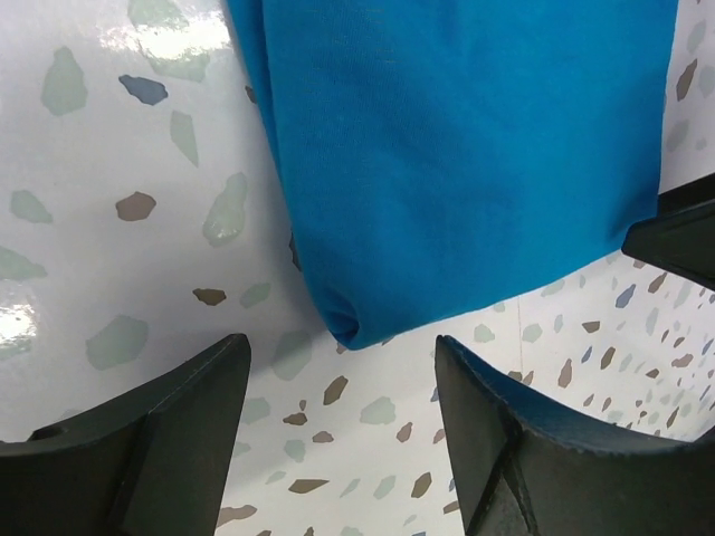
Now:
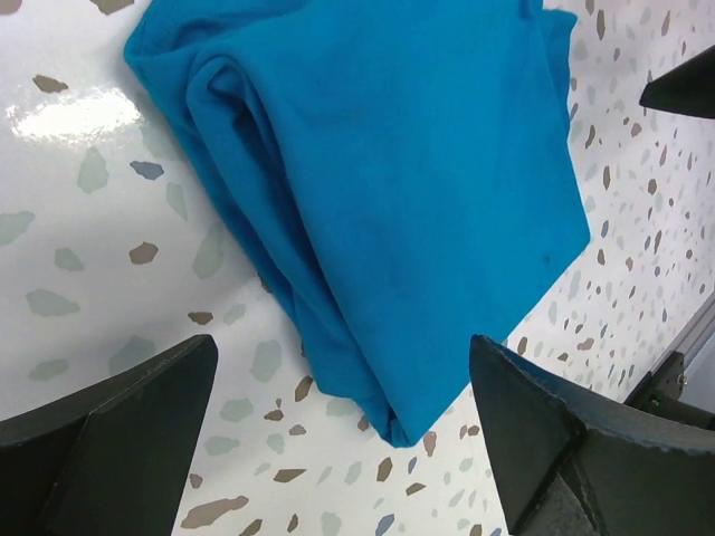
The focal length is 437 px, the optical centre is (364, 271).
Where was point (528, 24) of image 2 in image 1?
out of view
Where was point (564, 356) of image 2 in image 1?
[654, 373]
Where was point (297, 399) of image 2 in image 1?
[326, 402]
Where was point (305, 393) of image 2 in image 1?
[337, 396]
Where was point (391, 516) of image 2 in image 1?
[422, 534]
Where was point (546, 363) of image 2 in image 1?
[632, 379]
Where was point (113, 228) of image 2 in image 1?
[94, 168]
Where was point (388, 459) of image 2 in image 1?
[427, 474]
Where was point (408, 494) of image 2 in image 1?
[445, 512]
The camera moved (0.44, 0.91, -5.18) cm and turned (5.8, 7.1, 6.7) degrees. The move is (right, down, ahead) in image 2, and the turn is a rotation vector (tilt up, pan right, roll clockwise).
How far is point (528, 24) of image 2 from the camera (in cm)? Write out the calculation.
Match in image 1: out of view, so can't triangulate
Estimated depth: about 22.8 cm
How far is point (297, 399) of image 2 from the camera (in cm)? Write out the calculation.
Match in image 1: (326, 402)
Lens distortion: small
Without the rotation = (326, 402) rotated by (-5.8, -7.1, -6.7) degrees = (287, 462)
Parallax in y = 462 - 399 = 63 px
Pixels from centre = 462 - 271 = 191 px
Depth = (focal length * move down - pixels from centre * move ahead) / parallax = (437 * 0.91 - 191 * (-5.18)) / 63 = (397.67 - (-989.38)) / 63 = 1387.05 / 63 = 22.0 cm
